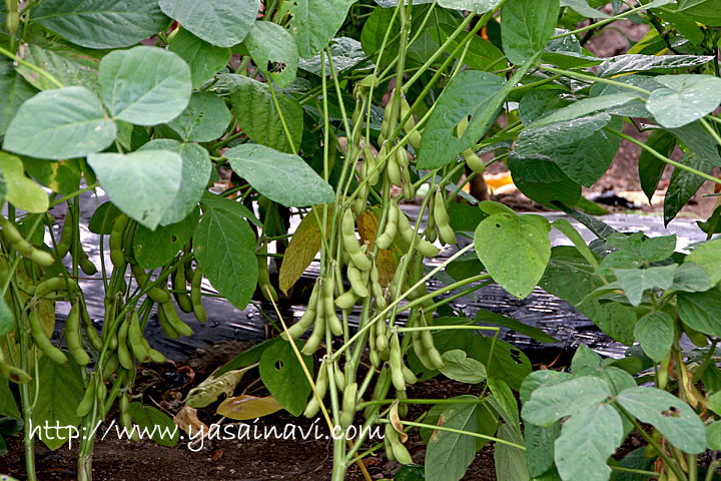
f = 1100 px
At what distance from the camera does the large green leaf at (649, 63) appear? 894 millimetres
How much distance separates the camera from the small green leaf at (279, 175)? 753 millimetres
Along the viewing direction, how far away is the green pod at (75, 336)? 930 millimetres
How far is the large green leaf at (649, 63) away from the small green leaf at (279, 175)? 338 millimetres
The green pod at (75, 336) and the yellow leaf at (301, 249): distance? 213 millimetres
How far into the scene is point (309, 45), counting from the camera? 821 millimetres
is point (392, 121) behind the yellow leaf at (301, 249) depth-wise Nope
